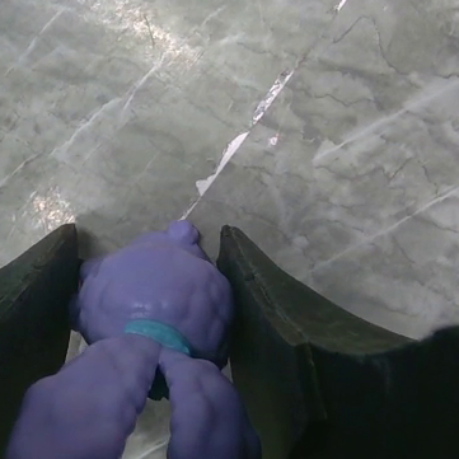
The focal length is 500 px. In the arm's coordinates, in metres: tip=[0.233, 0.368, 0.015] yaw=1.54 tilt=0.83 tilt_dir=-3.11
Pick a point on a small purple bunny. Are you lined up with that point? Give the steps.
Small purple bunny: pixel (151, 305)
Spot straight below the gripper: (148, 238)
Error right in the picture ≈ 0.006 m
Error up in the picture ≈ -0.006 m
Picture right, in the arm's axes = (cos(yaw), sin(yaw)) = (cos(1.54), sin(1.54)) = (0.031, 1.000)
Picture up, in the arm's axes = (-sin(yaw), cos(yaw)) = (-1.000, 0.031)
Move = error right · picture right + error up · picture up = 0.006 · (0.031, 1.000) + (-0.006) · (-1.000, 0.031) = (0.006, 0.006) m
New position = tip + move = (0.233, 0.368) + (0.006, 0.006) = (0.239, 0.374) m
Length of the move = √(0.006² + 0.006²) = 0.008 m
Lined up (within 0.02 m)? 0.008 < 0.02, so yes
